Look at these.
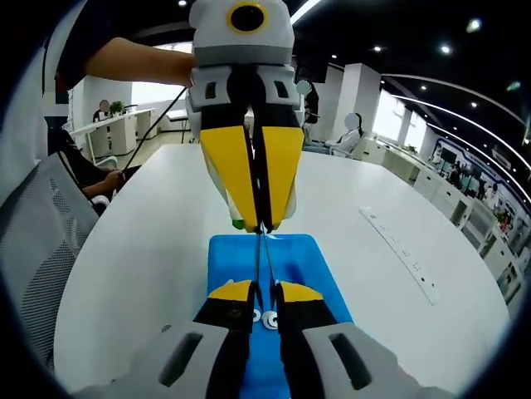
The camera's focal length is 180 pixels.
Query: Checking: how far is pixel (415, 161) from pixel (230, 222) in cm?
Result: 332.8
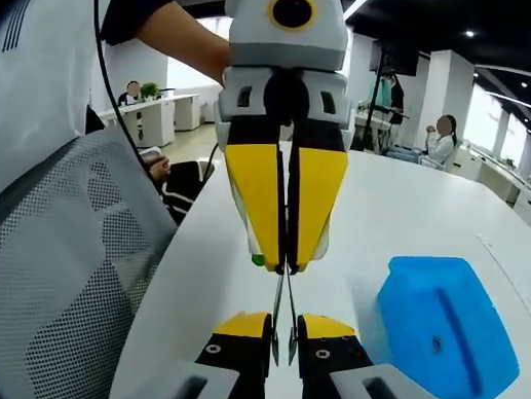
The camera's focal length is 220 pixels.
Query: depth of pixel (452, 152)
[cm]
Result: 149.6
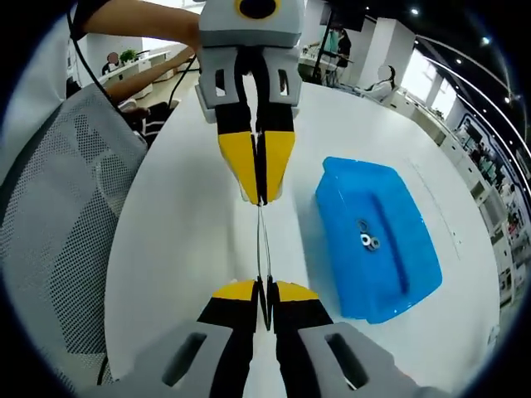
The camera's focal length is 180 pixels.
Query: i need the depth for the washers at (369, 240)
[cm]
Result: 17.2
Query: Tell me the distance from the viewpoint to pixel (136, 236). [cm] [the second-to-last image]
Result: 22.9
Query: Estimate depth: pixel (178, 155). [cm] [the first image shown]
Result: 51.9
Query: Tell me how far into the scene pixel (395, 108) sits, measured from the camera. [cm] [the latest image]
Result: 216.9
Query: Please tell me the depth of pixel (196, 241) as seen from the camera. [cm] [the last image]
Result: 15.8
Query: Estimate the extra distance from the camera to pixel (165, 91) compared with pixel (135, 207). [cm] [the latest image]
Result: 199.6
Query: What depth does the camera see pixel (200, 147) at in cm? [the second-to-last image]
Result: 292.9
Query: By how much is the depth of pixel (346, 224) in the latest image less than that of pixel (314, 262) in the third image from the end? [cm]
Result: 4.9
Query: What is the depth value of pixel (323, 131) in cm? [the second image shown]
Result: 10.1
